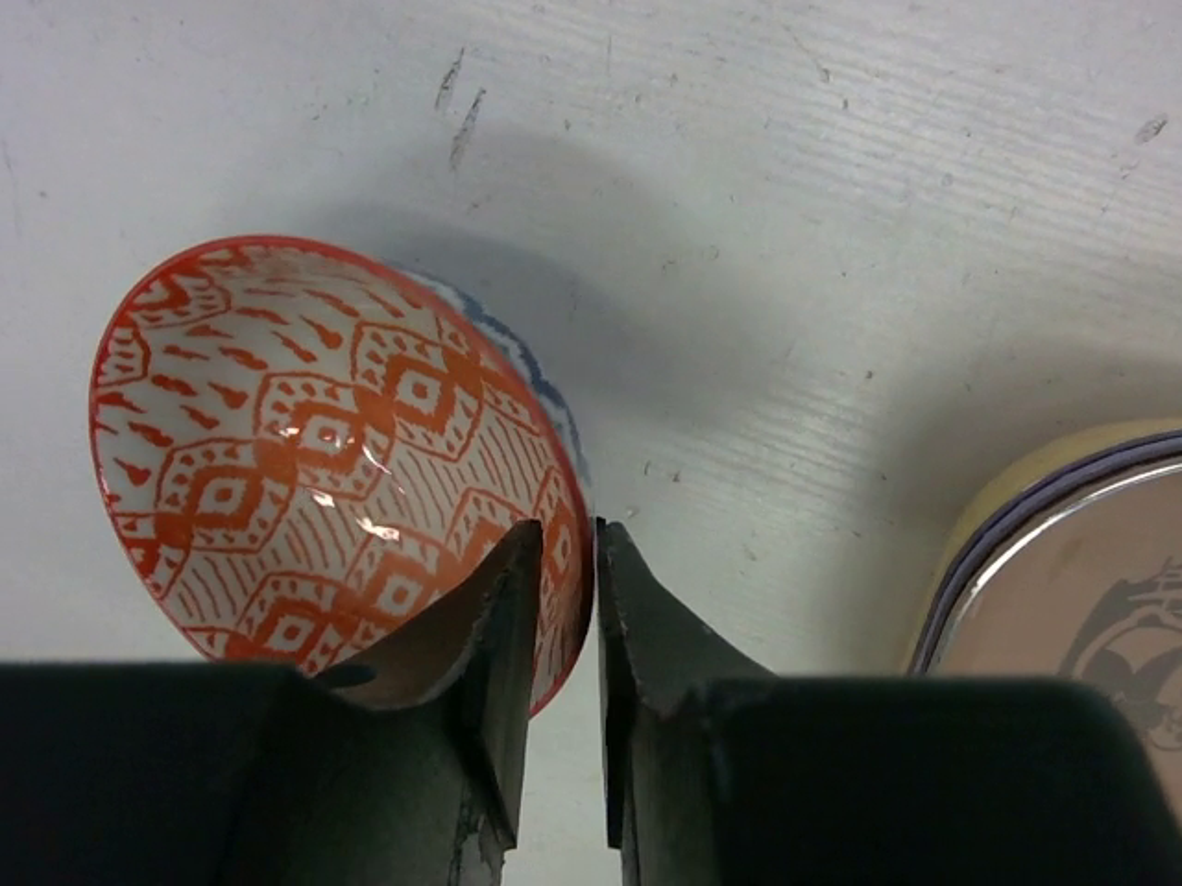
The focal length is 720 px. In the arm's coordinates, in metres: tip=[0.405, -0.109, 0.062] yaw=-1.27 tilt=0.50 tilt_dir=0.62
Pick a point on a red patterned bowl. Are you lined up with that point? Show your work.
Red patterned bowl: pixel (318, 447)
Spot straight below the gripper: (573, 542)
Gap right in the picture ≈ -0.066 m
Gap up in the picture ≈ 0.012 m
Picture right, in the arm's axes = (cos(yaw), sin(yaw)) = (cos(-1.27), sin(-1.27)) = (0.296, -0.955)
Picture up, in the arm's axes = (-sin(yaw), cos(yaw)) = (0.955, 0.296)
Move = gap right × picture right + gap up × picture up = -0.066 × (0.296, -0.955) + 0.012 × (0.955, 0.296) = (-0.008, 0.067) m
New position = tip + move = (0.405, -0.109) + (-0.008, 0.067) = (0.397, -0.042) m
Distance to move = √((-0.008)² + 0.067²) = 0.067 m
Lined up (within 0.02 m)? 0.067 ≥ 0.02, so no
